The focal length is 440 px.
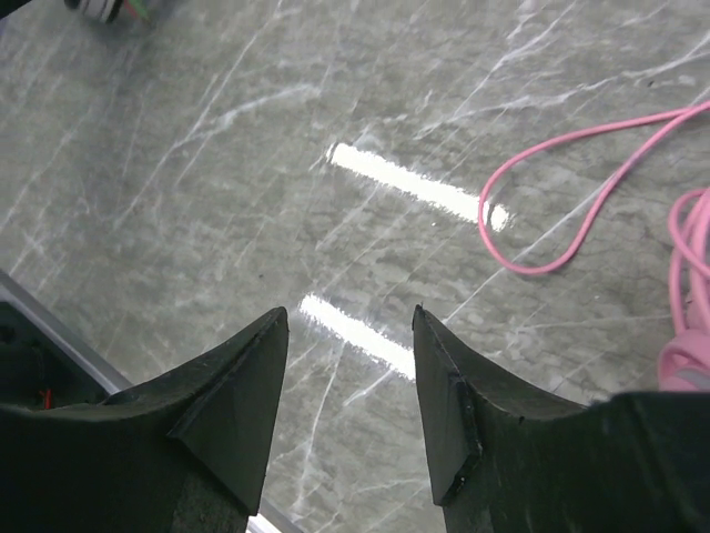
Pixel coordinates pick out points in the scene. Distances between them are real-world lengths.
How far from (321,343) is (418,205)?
0.415 ft

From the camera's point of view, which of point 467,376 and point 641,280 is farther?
point 641,280

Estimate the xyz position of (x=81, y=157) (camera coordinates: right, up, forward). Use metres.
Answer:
(-0.300, 0.114, 0.460)

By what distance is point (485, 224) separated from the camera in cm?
29.1

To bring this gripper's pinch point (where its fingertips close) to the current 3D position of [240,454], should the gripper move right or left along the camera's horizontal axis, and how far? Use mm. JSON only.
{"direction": "left", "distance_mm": 21}

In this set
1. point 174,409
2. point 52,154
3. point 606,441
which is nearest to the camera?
point 606,441

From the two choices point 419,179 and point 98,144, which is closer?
point 419,179

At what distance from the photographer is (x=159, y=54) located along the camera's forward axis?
424 millimetres

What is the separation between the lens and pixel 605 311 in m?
0.260

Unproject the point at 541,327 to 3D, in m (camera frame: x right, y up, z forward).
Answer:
(0.112, -0.039, 0.273)

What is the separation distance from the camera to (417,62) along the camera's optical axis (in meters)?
0.318

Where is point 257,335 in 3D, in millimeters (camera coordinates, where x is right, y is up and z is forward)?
(-28, -19, 114)

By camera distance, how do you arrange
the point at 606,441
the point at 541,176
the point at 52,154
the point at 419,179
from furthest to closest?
the point at 52,154, the point at 419,179, the point at 541,176, the point at 606,441

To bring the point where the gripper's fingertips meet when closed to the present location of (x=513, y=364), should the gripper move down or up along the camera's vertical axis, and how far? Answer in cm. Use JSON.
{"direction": "down", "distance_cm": 4.6}

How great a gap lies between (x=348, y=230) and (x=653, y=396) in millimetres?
301

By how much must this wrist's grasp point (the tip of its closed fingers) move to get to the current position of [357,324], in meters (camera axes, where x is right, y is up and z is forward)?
(0.001, -0.026, 0.173)

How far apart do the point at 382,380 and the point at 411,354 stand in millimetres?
29

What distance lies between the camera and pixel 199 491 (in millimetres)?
73

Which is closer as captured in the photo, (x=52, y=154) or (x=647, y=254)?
(x=647, y=254)

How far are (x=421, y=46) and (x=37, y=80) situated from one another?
18.17 inches

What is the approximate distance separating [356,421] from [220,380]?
25.0 centimetres

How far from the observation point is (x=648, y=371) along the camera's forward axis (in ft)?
0.817

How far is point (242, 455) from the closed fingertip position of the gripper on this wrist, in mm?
62

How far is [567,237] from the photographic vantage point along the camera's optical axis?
0.888 ft

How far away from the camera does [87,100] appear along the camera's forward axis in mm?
463

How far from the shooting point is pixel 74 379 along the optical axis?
1.399 ft

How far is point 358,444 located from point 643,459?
30.8 cm
